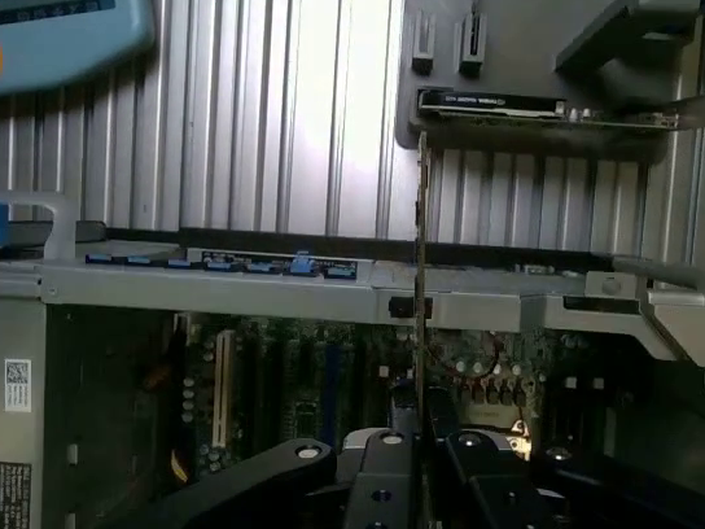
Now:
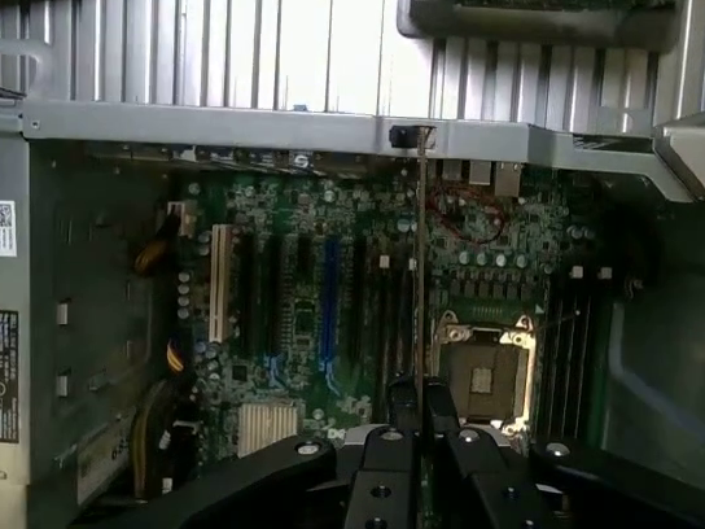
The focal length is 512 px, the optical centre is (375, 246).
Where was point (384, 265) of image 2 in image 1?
[383, 374]
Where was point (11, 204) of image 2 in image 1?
[27, 362]
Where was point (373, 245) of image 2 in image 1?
[373, 351]
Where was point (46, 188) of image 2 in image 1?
[60, 341]
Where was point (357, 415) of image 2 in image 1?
hidden
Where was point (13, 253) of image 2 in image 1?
[28, 408]
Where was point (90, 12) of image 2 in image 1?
[101, 121]
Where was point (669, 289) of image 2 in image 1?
[658, 414]
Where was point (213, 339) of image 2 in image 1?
[216, 443]
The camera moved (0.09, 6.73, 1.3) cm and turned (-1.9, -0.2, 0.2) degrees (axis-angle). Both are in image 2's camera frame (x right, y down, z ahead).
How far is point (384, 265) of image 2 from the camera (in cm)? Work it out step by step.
Match in image 1: (383, 374)
Lens distortion: small
Corrected for the turn = (383, 374) rotated by (1.9, 0.2, -0.2) degrees = (385, 356)
Parallax in y = 356 - 265 = 91 px
Pixels from centre = 356 - 246 = 110 px
Depth = (focal length · move down - pixels from centre · move ahead) / parallax = (512 · 6.73 - 110 · 1.3) / 91 = (3445.76 - 143) / 91 = 3302.76 / 91 = 36.3 cm
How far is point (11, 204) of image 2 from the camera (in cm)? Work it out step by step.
Match in image 1: (27, 362)
Lens distortion: small
Corrected for the turn = (27, 362) rotated by (1.9, 0.2, -0.2) degrees = (32, 345)
Parallax in y = 345 - 204 = 141 px
Pixels from centre = 345 - 246 = 99 px
Depth = (focal length · move down - pixels from centre · move ahead) / parallax = (512 · 6.73 - 99 · 1.3) / 141 = (3445.76 - 128.7) / 141 = 3317.06 / 141 = 23.5 cm
